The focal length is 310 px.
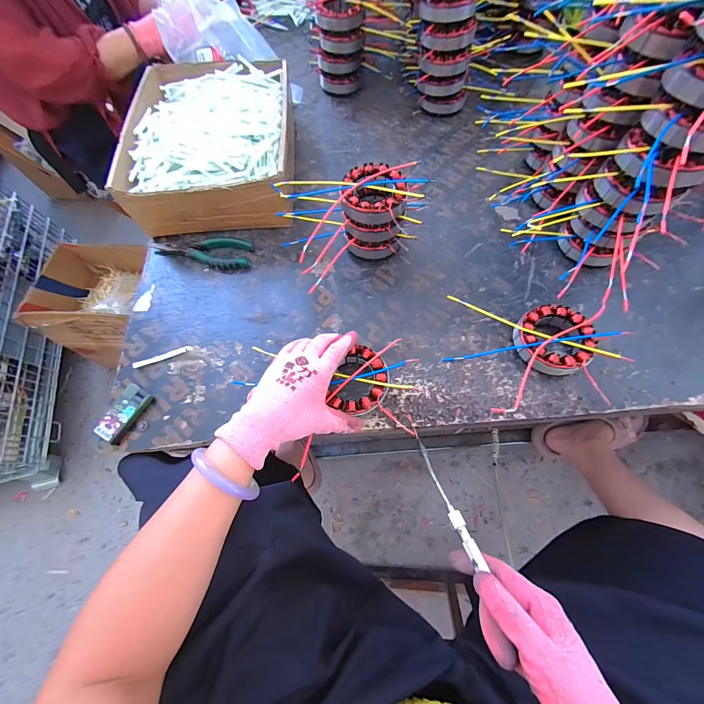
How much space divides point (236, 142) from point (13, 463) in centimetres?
97.0

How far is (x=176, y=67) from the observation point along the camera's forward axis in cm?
54.2

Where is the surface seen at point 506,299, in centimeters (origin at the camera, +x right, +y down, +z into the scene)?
(21.4, -7.3, 43.0)

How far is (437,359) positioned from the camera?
40.0 centimetres

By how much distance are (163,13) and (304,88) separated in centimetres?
25.7

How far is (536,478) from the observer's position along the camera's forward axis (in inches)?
32.33

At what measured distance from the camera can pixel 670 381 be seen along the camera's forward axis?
37.1cm

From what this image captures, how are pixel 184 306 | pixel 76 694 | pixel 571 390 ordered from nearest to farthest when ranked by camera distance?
pixel 76 694, pixel 571 390, pixel 184 306

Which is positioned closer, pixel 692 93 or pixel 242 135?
pixel 692 93

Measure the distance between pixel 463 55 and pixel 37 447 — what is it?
1301 mm

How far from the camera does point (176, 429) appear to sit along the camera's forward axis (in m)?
0.373

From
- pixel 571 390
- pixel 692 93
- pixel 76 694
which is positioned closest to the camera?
pixel 76 694

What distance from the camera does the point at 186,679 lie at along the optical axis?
10.25 inches

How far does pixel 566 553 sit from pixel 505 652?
379 mm

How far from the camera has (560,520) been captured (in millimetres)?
797

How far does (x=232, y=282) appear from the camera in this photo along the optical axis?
459 millimetres

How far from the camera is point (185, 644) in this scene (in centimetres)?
25.9

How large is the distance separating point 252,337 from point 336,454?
422mm

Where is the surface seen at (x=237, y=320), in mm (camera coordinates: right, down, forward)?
(-160, -45, 434)

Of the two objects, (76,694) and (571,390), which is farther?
(571,390)

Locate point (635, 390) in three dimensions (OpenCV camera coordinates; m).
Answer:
(0.336, 0.046, 0.369)

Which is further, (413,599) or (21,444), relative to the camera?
(21,444)

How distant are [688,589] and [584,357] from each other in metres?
0.318
